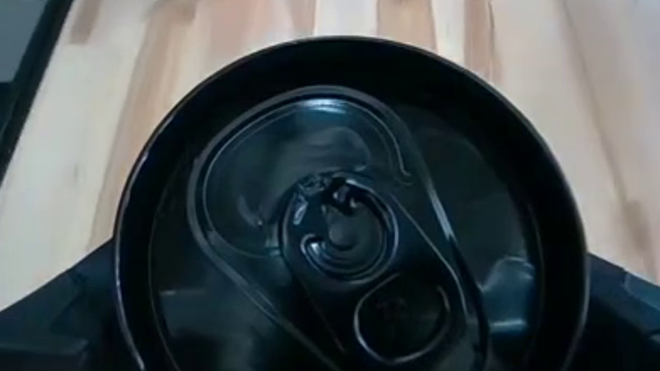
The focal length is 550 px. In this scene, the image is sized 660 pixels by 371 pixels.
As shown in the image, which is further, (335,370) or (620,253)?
(620,253)

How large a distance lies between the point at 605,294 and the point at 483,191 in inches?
0.79

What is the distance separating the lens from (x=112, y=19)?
1.278ft

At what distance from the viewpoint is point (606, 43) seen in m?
0.394

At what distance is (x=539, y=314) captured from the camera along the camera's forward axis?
82 mm

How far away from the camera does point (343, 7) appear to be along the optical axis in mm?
402

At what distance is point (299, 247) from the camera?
2.99 inches

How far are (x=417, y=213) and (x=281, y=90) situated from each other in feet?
0.088

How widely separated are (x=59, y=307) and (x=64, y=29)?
0.381 meters

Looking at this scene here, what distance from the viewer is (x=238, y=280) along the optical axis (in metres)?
0.076

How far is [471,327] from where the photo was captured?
7.5 centimetres

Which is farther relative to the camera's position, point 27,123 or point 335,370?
point 27,123

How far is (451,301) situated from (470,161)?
21 mm

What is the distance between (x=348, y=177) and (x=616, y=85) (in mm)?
360

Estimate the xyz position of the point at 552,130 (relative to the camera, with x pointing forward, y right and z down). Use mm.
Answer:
(356, 140, -36)

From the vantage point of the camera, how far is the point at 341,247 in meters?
0.077

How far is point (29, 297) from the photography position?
6.6cm

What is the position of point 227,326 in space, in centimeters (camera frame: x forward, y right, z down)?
(7.6, -1.4, 1.9)

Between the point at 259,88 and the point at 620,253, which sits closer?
the point at 259,88

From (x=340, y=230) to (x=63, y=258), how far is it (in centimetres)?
27.5

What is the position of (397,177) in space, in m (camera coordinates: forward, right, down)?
(0.079, 0.009, -0.001)

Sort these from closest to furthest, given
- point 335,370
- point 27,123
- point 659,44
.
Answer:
point 335,370 → point 27,123 → point 659,44

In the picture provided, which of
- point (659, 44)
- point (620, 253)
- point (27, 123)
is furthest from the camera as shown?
point (659, 44)
